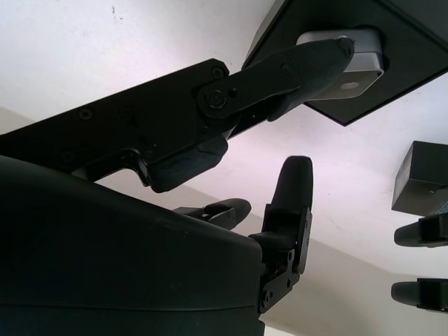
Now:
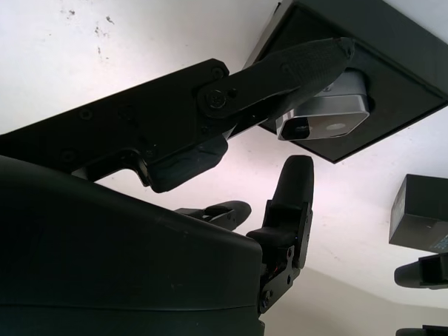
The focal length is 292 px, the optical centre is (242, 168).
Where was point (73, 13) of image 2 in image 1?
out of view
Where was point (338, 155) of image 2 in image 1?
[349, 117]
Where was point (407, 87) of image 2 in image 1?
[422, 45]
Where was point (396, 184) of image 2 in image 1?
[402, 151]
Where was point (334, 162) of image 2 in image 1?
[344, 125]
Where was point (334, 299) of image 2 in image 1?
[333, 269]
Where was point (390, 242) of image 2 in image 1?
[393, 208]
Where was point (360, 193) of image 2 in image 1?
[366, 161]
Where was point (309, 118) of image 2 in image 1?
hidden
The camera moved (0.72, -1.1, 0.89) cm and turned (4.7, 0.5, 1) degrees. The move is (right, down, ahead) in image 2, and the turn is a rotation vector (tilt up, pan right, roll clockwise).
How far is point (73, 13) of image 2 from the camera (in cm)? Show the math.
Same point in image 1: out of view, so can't triangulate
Depth ~ 20.9 cm
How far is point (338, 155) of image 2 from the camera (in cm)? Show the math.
Same point in image 1: (349, 117)
Lens distortion: small
With the camera's turn undone = (349, 117) rotated by (-4.7, -0.5, -1) degrees = (344, 140)
Parallax in y = 140 - 155 = -15 px
Pixels from centre = 140 - 168 = -28 px
Depth = (focal length * move down - pixels from centre * move ahead) / parallax = (292 * (-1.1) - (-28) * 0.89) / (-15) = (-321.2 - (-24.92)) / (-15) = -296.28 / (-15) = 19.8 cm
